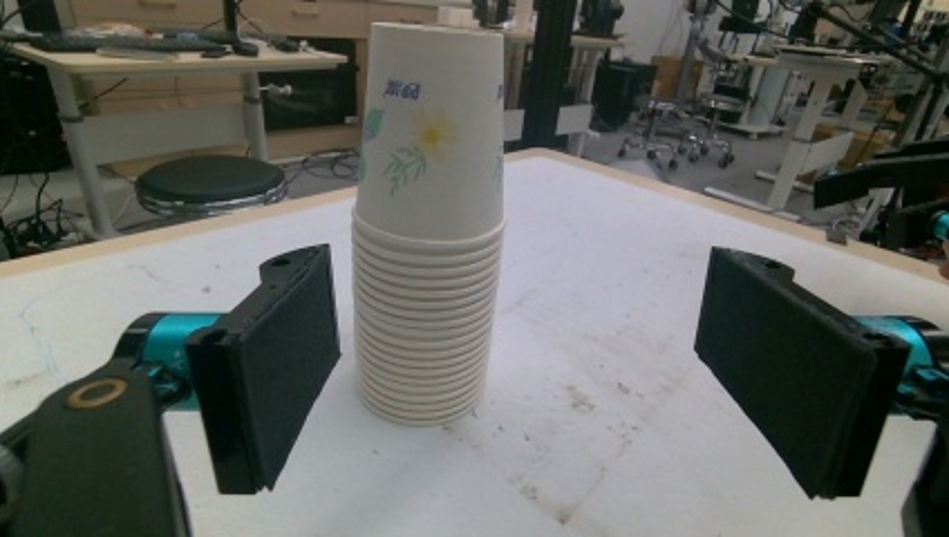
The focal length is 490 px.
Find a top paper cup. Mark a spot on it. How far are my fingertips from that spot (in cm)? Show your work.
Where the fingertips would meet: pixel (516, 299), depth ≈ 11.4 cm
Top paper cup: pixel (430, 198), depth ≈ 19.4 cm
Ahead = object depth - fingertip depth = 19.4 - 11.4 = 8.0 cm
Right of the fingertips ≈ -2.7 cm
Down from the fingertips ≈ -3.5 cm
Total distance = √(ahead² + right² + down²) = √(8.0² + (-2.7)² + (-3.5)²) = 9.1 cm
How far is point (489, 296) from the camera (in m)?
0.233
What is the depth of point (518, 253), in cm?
43.0
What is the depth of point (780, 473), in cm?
24.0
